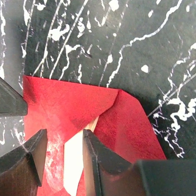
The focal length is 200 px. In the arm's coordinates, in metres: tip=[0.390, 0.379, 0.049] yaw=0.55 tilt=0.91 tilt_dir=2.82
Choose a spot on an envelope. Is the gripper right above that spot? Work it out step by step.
Envelope: pixel (127, 130)
Spot straight below the gripper: (82, 125)
Offset right in the picture ~ 0.040 m
Offset up in the picture ~ 0.005 m (measured parallel to the ground, though from here the point appears below the landing spot)
Picture right, in the arm's axes = (cos(yaw), sin(yaw)) = (cos(0.55), sin(0.55)) = (0.853, 0.523)
Picture up, in the arm's axes = (-sin(yaw), cos(yaw)) = (-0.523, 0.853)
Move = offset right * picture right + offset up * picture up = 0.040 * (0.853, 0.523) + 0.005 * (-0.523, 0.853) = (0.032, 0.025) m
New position = tip + move = (0.390, 0.379) + (0.032, 0.025) = (0.422, 0.404) m
Distance to move = sqrt(0.032**2 + 0.025**2) = 0.041 m
Lined up (within 0.02 m)? 0.041 >= 0.02, so no
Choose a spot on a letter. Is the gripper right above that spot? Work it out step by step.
Letter: pixel (76, 157)
Spot straight below the gripper: (82, 125)
Offset right in the picture ~ -0.008 m
Offset up in the picture ~ -0.033 m
Picture right, in the arm's axes = (cos(yaw), sin(yaw)) = (cos(0.55), sin(0.55)) = (0.853, 0.523)
Picture up, in the arm's axes = (-sin(yaw), cos(yaw)) = (-0.523, 0.853)
Move = offset right * picture right + offset up * picture up = -0.008 * (0.853, 0.523) + (-0.033) * (-0.523, 0.853) = (0.010, -0.032) m
New position = tip + move = (0.390, 0.379) + (0.010, -0.032) = (0.400, 0.347) m
Distance to move = sqrt(0.010**2 + (-0.032)**2) = 0.034 m
Lined up (within 0.02 m)? 0.034 >= 0.02, so no
